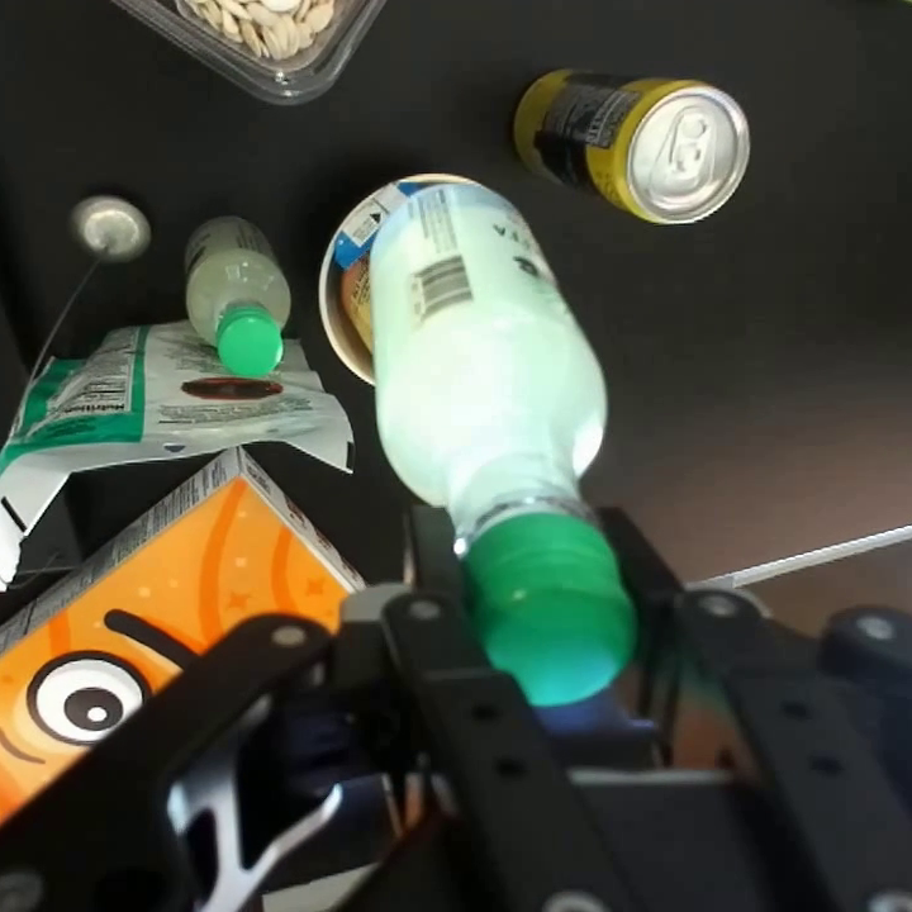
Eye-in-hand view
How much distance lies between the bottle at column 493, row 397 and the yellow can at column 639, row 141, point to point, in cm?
24.2 centimeters

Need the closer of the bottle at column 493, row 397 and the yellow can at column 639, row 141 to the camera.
The bottle

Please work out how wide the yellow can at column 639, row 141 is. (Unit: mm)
54 millimeters

